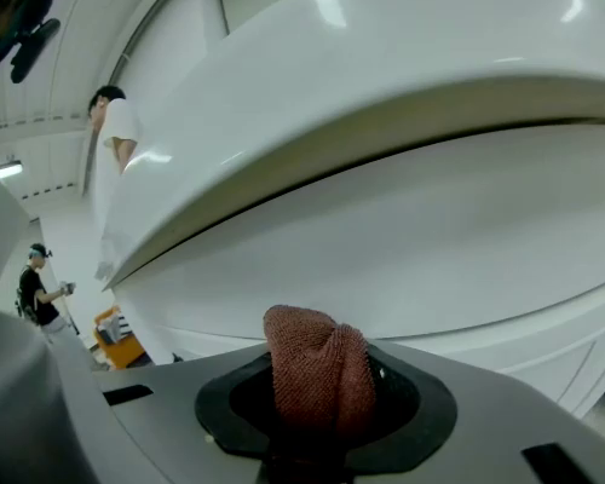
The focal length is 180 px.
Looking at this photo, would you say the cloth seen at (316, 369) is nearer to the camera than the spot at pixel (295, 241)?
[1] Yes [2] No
[1]
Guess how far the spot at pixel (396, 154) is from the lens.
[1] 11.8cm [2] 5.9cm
[2]
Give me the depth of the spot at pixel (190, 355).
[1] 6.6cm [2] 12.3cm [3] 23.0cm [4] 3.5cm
[3]
